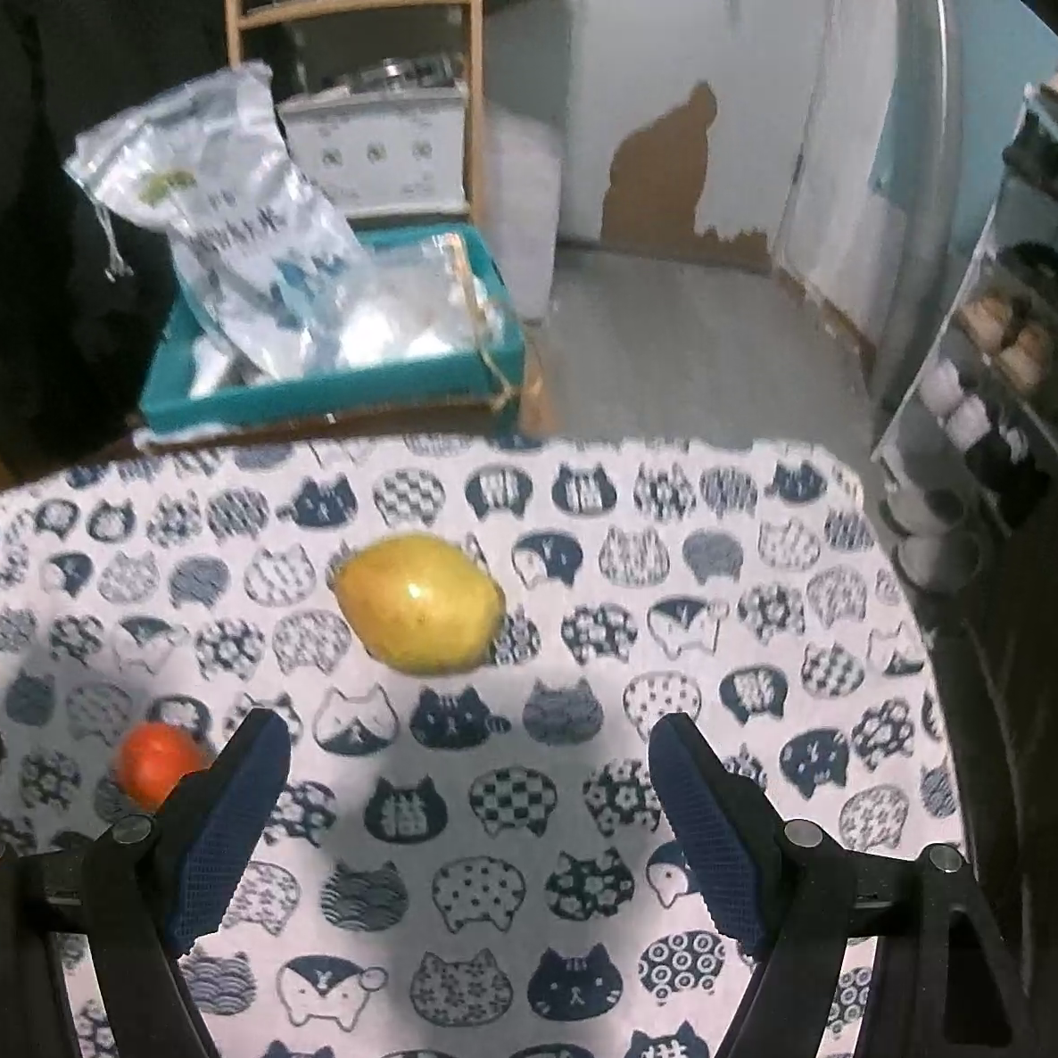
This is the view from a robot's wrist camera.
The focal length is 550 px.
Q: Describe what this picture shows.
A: A gripper with two open fingers is held over a table with a cat-patterned cloth, on which lie a yellow fruit and a small red-orange round object, with a teal bin and shelves in the background.
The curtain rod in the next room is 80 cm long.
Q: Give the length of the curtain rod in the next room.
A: 80 cm
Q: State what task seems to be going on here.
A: The open gripper seems to be getting ready to pick up an item from the table.
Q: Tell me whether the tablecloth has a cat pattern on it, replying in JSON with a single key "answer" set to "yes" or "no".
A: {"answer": "yes"}
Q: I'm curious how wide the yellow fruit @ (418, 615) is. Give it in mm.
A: 65 mm.
